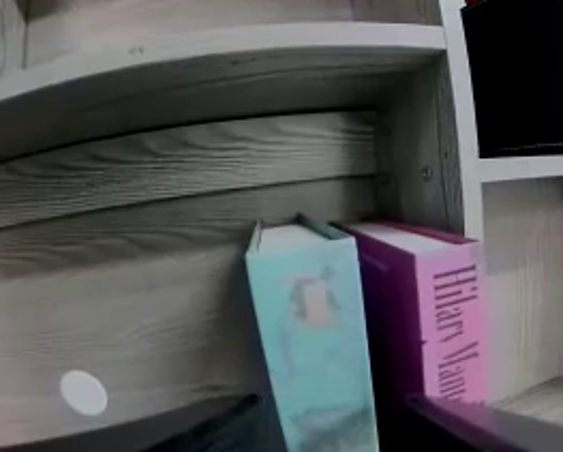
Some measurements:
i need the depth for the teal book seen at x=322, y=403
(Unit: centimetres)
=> Estimated at 10.4 cm.
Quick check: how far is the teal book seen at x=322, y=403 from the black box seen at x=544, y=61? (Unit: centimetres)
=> Somewhere around 22.0 cm.
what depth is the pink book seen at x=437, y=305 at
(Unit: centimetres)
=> Roughly 10.8 cm from the viewpoint.
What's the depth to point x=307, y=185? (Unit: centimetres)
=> Estimated at 26.3 cm.
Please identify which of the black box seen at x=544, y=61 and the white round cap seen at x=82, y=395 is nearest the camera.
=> Going with the black box.
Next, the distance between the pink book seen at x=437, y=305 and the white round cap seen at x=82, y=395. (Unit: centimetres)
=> Straight line: 32.9 cm.
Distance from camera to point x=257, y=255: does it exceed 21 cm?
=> nope
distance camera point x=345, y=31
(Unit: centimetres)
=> It's roughly 12.9 cm from the lens.
